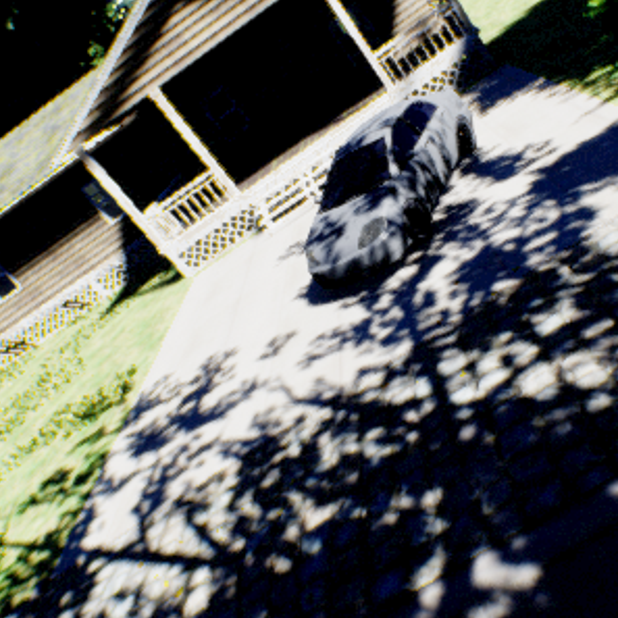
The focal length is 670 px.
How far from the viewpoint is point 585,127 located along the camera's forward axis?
967 cm

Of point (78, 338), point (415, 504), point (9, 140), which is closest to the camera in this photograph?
point (415, 504)

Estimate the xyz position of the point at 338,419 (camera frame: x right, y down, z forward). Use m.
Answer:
(0.37, 1.23, 7.92)

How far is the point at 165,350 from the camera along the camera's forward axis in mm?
14801

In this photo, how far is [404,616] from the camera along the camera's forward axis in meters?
5.14

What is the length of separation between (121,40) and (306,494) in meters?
12.7

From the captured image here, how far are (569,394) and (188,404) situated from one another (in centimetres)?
719

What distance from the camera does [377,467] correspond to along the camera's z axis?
6.64m

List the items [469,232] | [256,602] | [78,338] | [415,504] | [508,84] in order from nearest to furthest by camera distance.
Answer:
1. [415,504]
2. [256,602]
3. [469,232]
4. [508,84]
5. [78,338]

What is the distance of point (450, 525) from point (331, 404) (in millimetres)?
3015

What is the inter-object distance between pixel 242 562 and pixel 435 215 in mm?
6226

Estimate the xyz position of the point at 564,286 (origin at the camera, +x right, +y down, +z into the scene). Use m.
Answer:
(2.74, -0.25, 6.86)

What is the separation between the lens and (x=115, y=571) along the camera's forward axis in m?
8.64

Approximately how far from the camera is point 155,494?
9645mm

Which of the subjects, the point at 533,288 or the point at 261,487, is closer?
the point at 533,288

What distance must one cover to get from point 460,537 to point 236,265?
481 inches

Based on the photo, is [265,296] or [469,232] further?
[265,296]

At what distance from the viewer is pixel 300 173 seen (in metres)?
16.9

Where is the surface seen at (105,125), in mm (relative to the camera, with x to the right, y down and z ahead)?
(-5114, -4726, 17190)

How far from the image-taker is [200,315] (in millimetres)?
15246

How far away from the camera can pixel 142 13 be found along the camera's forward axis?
15456 millimetres

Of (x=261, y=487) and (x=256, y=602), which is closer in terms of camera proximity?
(x=256, y=602)

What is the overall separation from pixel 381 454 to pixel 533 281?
2.57m
